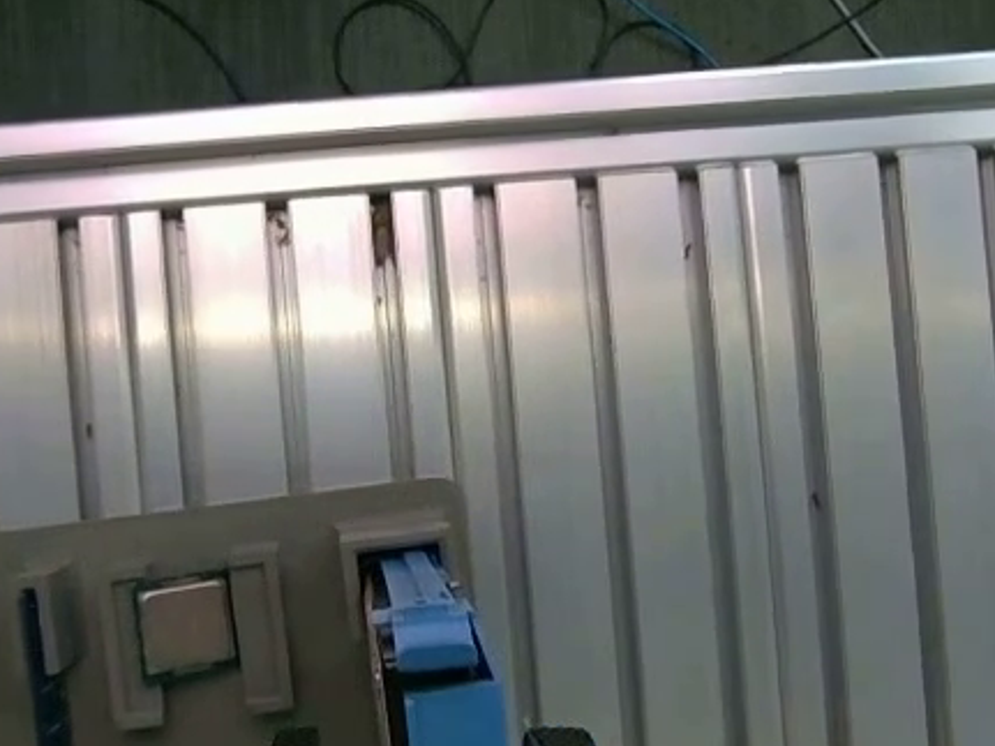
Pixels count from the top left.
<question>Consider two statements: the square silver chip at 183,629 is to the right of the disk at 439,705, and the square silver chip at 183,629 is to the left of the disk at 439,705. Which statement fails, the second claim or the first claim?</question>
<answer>The first claim.</answer>
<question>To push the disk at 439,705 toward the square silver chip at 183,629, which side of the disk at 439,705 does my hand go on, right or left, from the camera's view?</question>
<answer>Right.</answer>
